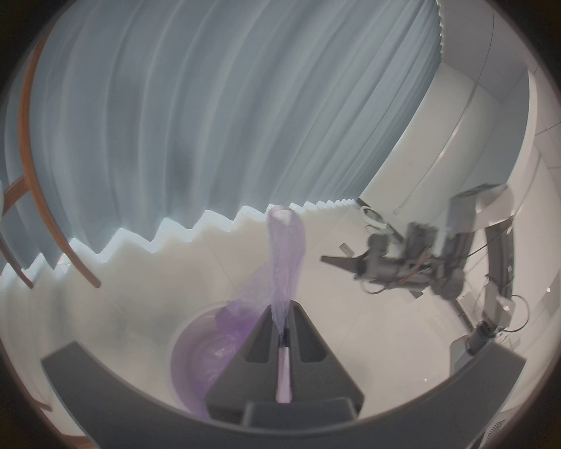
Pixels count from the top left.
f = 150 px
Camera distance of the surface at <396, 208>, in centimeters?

170.8cm

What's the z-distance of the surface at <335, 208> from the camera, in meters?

1.502m

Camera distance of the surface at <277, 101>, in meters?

0.394m

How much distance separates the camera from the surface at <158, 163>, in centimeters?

34.9cm

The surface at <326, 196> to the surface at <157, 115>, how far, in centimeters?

127.5cm

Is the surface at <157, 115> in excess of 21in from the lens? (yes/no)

no

